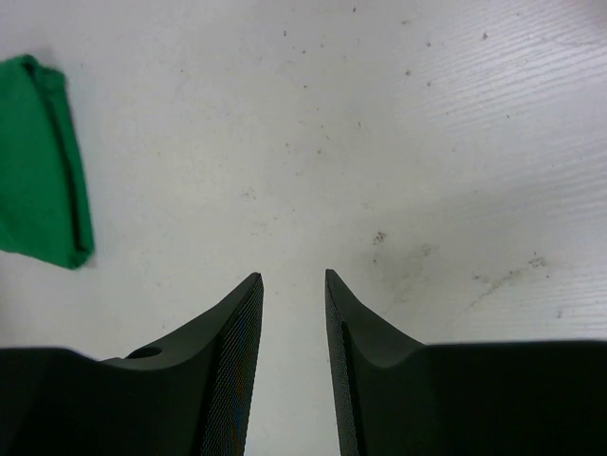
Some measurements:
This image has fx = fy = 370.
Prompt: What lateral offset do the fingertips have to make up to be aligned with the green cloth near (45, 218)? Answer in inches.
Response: 11.5 in to the left.

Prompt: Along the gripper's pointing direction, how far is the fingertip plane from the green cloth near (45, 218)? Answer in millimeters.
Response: 205 mm.

